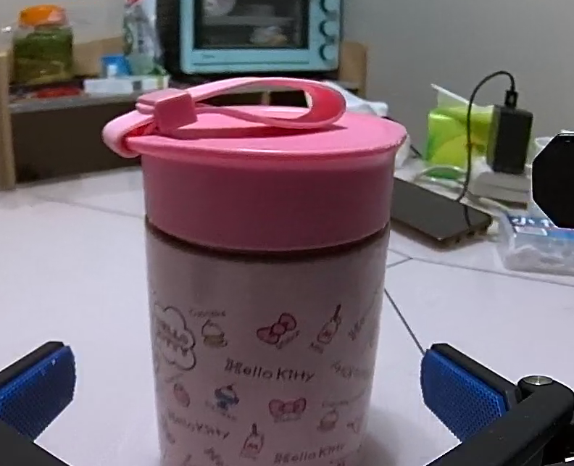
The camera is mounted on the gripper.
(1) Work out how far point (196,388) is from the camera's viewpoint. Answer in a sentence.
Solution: The range from the camera to point (196,388) is 172 mm.
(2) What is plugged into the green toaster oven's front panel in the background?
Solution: The oven-like appliance in the background is light blue rather than green, and nothing is visibly plugged into its front panel.
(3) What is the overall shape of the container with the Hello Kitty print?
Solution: Roughly cylindrical
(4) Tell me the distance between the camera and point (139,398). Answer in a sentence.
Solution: The camera sees point (139,398) at a depth of 254 mm.
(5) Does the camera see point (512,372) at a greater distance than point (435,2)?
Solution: nope
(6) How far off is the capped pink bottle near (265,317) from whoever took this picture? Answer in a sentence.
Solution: The picture puts the capped pink bottle near (265,317) at a depth of 157 mm.
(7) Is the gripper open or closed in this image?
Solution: The gripper is open, with its blue-padded fingers spread apart on either side of the view.
